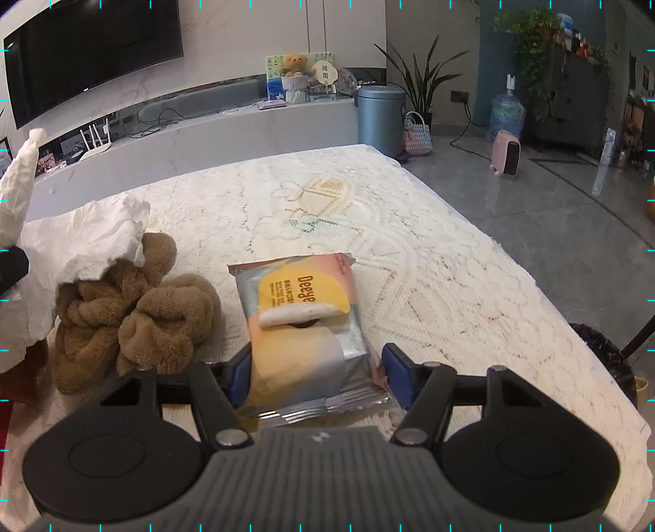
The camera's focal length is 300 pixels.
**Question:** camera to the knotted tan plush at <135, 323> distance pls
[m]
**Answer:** Approx. 0.136 metres.

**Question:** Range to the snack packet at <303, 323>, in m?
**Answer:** Approx. 0.122 metres.

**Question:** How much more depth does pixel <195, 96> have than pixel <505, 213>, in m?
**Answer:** Approx. 0.301 metres.

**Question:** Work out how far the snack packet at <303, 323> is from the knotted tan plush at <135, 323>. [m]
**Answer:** Approx. 0.091 metres.

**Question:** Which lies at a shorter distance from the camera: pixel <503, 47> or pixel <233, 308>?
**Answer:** Pixel <233, 308>.

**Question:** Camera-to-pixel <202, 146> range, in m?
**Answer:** Approx. 1.310 metres.

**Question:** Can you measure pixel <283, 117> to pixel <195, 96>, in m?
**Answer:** Approx. 0.525 metres.

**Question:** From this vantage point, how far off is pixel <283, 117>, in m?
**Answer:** Approx. 1.334 metres.

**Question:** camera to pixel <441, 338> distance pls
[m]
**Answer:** Approx. 0.172 metres.

